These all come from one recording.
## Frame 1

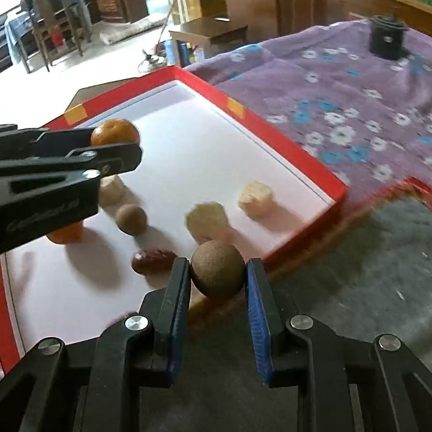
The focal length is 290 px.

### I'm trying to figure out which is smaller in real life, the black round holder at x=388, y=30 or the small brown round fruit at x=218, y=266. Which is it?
The small brown round fruit

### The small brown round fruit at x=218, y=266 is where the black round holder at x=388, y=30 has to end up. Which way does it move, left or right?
Left

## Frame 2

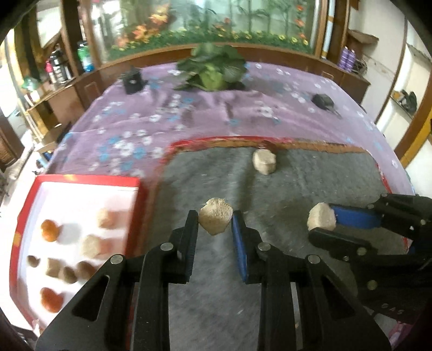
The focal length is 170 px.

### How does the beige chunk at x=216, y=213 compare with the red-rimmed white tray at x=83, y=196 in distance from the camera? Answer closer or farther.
Closer

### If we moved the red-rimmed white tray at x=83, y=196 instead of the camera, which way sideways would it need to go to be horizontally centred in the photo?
Right

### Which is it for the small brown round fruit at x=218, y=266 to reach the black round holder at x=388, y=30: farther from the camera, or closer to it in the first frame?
Farther

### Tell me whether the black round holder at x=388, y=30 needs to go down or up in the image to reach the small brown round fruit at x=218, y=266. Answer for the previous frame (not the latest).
Down

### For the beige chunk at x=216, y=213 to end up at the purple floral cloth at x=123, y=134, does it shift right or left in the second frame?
Left

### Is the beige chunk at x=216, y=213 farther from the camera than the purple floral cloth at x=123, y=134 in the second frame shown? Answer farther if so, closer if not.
Closer

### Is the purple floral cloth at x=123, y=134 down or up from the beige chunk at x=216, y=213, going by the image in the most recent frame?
Up

